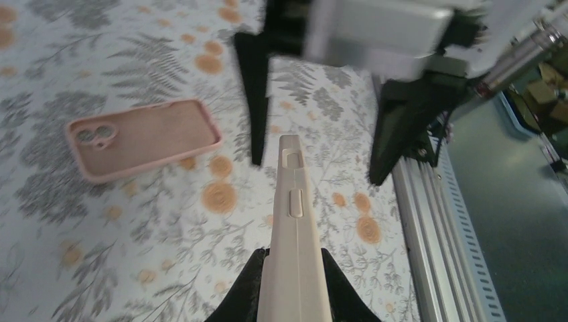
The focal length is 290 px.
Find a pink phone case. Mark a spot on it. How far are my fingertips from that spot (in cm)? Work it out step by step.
Where the fingertips would meet: pixel (290, 265), depth ≈ 9.5 cm
Pink phone case: pixel (126, 142), depth ≈ 31.5 cm
Forward = object depth − fingertip depth = 31.5 − 9.5 = 22.0 cm
Right of the fingertips ≈ -17.5 cm
Down from the fingertips ≈ -5.4 cm
Total distance = √(forward² + right² + down²) = √(22.0² + (-17.5)² + (-5.4)²) = 28.6 cm
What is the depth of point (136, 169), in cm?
30.0
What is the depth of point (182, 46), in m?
0.428
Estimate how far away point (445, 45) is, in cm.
9.7
